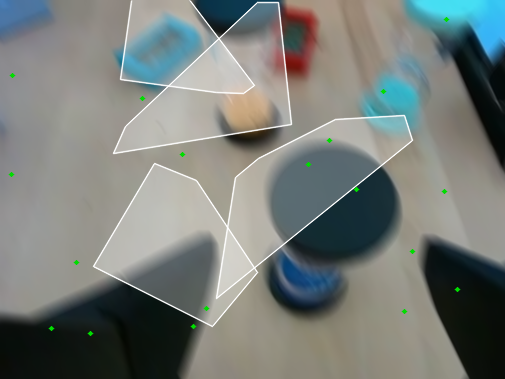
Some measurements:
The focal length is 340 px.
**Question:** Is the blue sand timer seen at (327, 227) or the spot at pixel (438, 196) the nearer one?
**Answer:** The nearer one is the blue sand timer seen at (327, 227).

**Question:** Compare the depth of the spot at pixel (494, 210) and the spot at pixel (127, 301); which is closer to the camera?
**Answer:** The spot at pixel (127, 301) is in front.

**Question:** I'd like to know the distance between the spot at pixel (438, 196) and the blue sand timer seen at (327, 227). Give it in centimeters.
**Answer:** About 15.8 cm.

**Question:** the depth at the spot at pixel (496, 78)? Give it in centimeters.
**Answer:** About 24.7 cm.

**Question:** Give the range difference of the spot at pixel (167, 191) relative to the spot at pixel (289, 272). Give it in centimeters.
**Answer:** The spot at pixel (167, 191) is farther by 7.3 cm.

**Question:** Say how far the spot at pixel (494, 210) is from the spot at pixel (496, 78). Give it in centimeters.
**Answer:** They're about 10.8 cm apart.

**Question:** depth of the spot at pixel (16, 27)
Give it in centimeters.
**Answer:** The camera is 31.5 cm from the spot at pixel (16, 27).

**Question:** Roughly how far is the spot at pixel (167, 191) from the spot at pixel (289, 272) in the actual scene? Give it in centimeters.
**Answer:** roughly 11.1 cm

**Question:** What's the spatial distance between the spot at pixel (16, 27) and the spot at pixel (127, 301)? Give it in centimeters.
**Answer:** That's roughly 34.7 cm.

